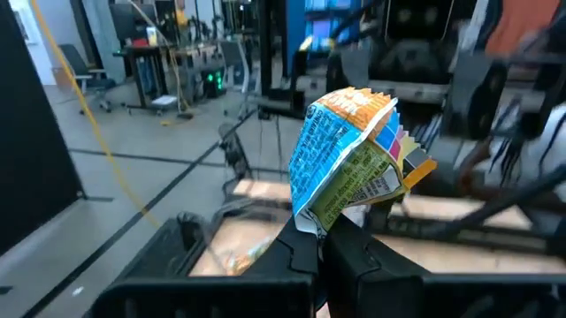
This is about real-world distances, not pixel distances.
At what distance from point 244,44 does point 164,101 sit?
5.194ft

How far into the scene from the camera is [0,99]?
166.3 centimetres

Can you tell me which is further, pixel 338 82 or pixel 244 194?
pixel 244 194

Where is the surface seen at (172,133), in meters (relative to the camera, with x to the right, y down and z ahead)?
(-1.437, -0.363, 3.652)

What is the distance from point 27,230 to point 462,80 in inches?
100.87

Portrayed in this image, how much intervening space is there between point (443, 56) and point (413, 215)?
1.808 feet

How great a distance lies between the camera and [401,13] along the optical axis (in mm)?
212

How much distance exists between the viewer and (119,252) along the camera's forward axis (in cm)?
180.7

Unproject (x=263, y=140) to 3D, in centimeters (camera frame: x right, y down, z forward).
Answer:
(-24.2, -24.2, 327.1)

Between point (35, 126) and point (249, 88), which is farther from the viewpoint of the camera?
point (249, 88)

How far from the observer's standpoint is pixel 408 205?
734 mm

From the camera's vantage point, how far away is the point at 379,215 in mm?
644

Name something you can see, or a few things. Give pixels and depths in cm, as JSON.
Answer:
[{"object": "blue-and-orange granola bar", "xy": [348, 159], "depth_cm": 7.3}]

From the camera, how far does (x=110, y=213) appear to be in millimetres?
2167

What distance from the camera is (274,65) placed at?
1139 millimetres

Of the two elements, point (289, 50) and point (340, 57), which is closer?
point (340, 57)

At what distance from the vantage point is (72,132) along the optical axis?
12.274ft

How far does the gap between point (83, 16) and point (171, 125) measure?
8.543 feet
